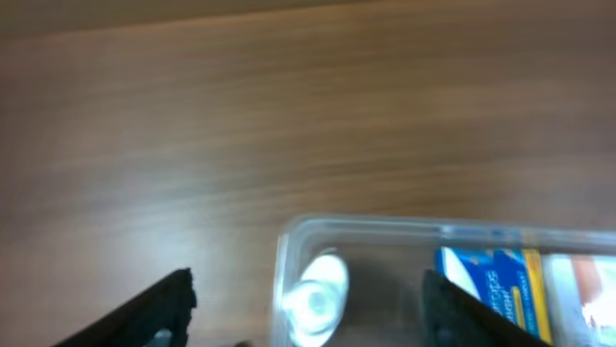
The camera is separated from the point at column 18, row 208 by 35.2 centimetres.
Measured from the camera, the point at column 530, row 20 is 37.9 centimetres away.
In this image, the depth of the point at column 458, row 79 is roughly 36.1 centimetres.
